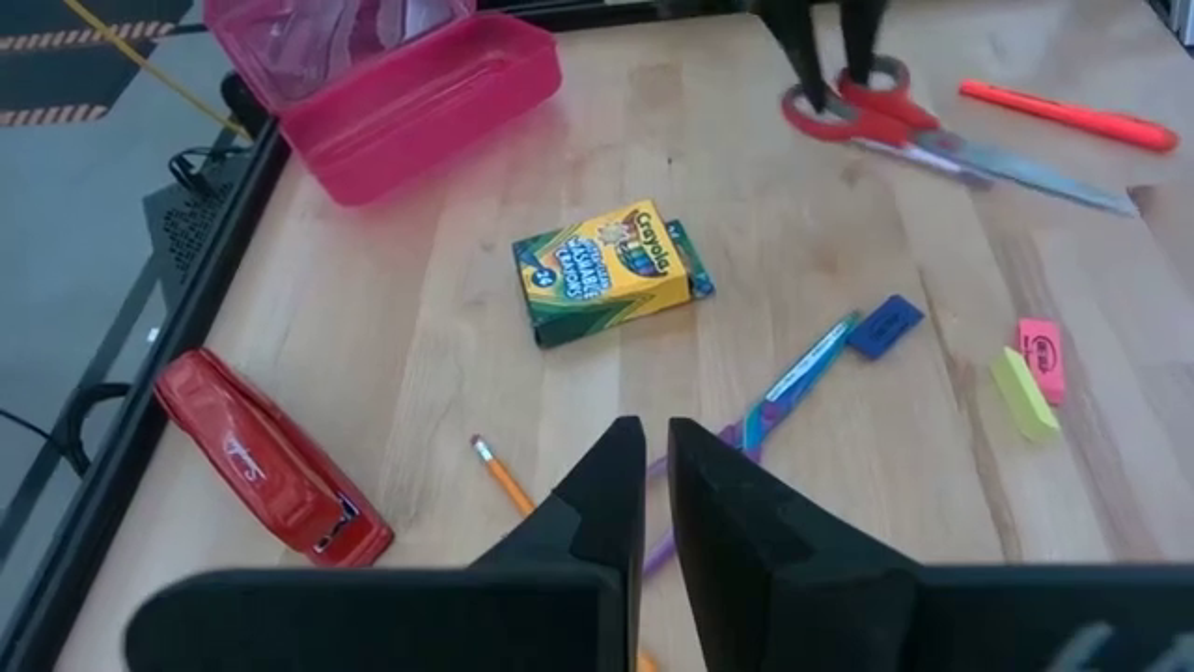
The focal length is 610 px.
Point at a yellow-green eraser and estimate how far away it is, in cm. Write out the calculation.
Location: (1034, 417)
Opposite edges: (1000, 356), (1045, 438)
Span in pixels = sqrt((1045 - 1000)^2 + (438 - 356)^2) = 94 px
Real span ≈ 4.5 cm
Depth = focal length * real span / span in pixels = 610 * 4.5 / 94 = 29.2 cm
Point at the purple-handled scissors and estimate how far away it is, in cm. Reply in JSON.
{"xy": [814, 357], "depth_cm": 34.1}
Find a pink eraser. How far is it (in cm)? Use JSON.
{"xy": [1038, 338], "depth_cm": 32.7}
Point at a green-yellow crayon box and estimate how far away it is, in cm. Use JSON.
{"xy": [610, 269], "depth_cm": 36.8}
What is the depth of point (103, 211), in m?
1.872
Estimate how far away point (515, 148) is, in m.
0.481
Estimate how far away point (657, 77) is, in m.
0.505
